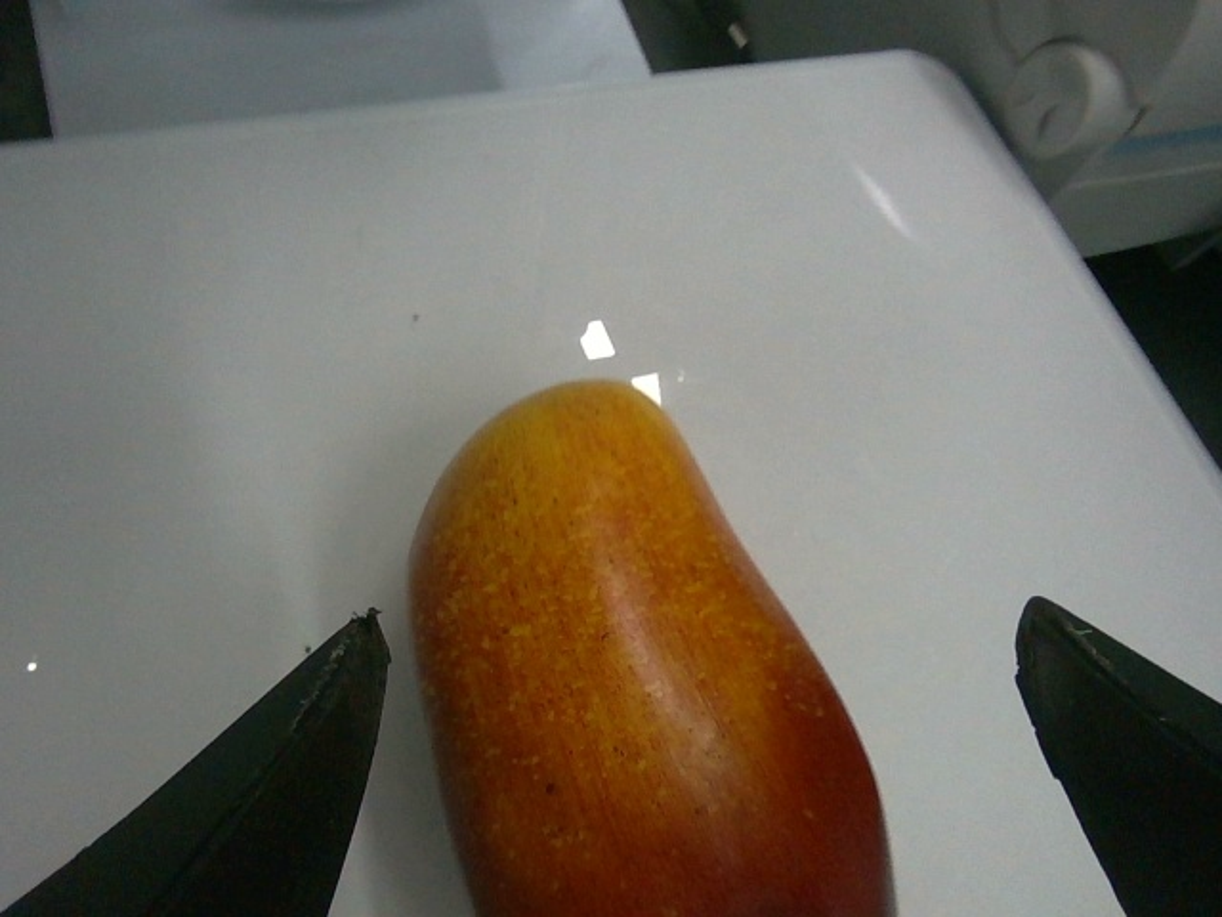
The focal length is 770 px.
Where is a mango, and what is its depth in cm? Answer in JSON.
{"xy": [646, 746], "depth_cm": 9.6}
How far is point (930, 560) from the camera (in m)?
0.19
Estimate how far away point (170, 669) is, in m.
0.14
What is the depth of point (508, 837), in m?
0.09
